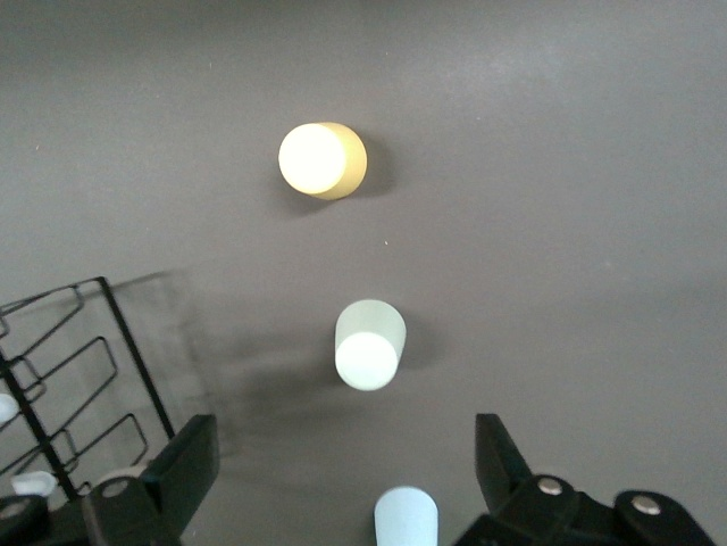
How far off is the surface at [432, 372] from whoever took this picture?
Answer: 48.9 cm
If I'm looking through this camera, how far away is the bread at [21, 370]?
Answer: not in view
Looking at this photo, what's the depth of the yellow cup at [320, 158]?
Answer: 36.1 cm
